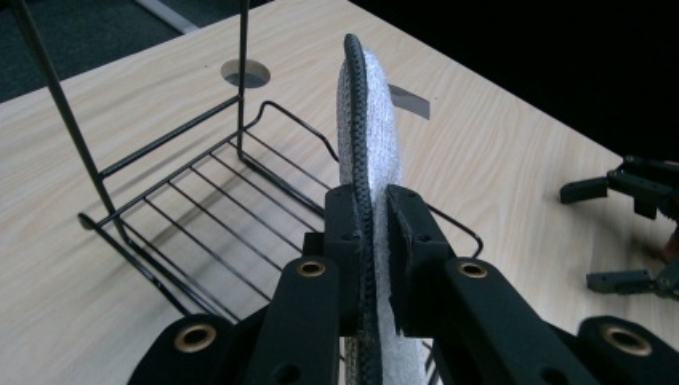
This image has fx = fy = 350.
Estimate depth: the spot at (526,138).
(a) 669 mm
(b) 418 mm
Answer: b
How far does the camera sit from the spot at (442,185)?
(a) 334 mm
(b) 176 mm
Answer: a
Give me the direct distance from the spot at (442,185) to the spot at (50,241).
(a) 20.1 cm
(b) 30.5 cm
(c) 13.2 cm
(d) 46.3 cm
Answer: b
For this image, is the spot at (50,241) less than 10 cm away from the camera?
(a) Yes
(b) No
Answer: b
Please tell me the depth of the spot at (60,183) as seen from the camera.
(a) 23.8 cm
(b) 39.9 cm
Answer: a
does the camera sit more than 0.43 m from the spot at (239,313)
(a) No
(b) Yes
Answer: a
